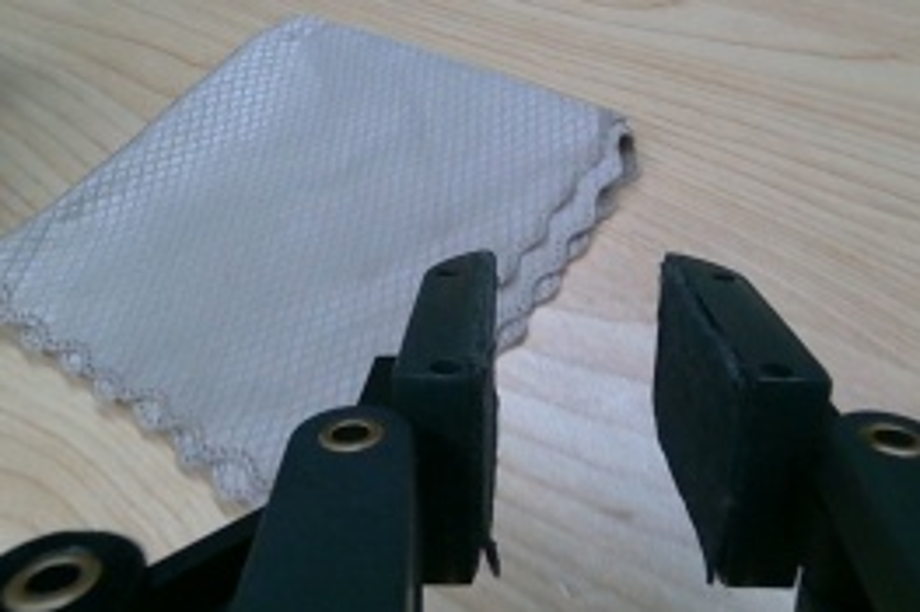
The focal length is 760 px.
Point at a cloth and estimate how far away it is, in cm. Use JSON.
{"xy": [355, 159], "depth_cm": 20.9}
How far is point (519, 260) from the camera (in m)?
0.18
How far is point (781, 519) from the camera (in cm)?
7.4
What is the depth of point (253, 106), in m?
0.23
